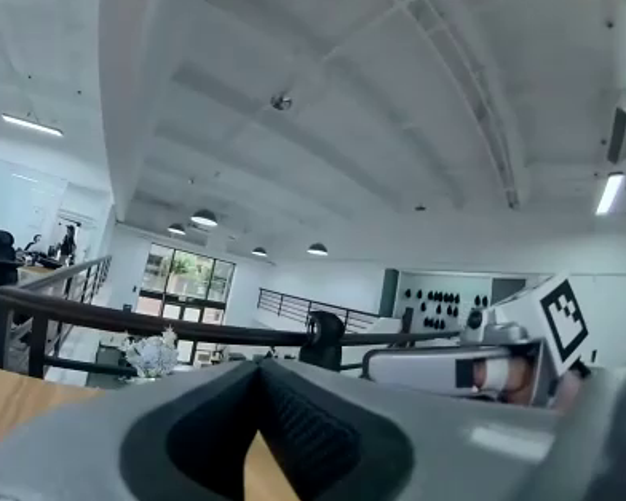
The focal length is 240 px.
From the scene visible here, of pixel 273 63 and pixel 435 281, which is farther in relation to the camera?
pixel 435 281

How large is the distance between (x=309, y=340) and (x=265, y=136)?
11.923 feet

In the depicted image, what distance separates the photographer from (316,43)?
2076 mm

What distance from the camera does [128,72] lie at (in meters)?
0.847

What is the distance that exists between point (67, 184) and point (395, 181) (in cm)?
676.8

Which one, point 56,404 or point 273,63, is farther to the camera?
point 273,63

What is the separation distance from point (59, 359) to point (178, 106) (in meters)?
3.817

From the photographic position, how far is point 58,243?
309.0 centimetres

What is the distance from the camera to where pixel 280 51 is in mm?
2192

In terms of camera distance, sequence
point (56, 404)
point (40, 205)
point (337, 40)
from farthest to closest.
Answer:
point (40, 205)
point (337, 40)
point (56, 404)

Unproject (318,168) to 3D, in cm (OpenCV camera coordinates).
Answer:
(14.4, -163.5, 470.5)

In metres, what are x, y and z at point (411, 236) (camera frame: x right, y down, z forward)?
(2.548, -0.342, 6.246)

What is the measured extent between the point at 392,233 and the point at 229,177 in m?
4.376

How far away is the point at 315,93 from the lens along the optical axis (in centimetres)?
283.5

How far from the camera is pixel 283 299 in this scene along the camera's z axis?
735.2 cm

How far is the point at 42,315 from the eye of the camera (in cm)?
49.1

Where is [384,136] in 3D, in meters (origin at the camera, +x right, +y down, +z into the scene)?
(1.151, -1.751, 3.585)

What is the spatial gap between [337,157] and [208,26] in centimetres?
299.7

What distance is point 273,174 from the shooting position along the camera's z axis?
16.380ft

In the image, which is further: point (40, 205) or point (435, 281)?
point (435, 281)

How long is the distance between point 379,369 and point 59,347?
8.370 ft

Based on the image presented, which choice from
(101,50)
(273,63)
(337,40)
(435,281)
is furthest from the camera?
(435,281)

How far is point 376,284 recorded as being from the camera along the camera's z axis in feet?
22.865
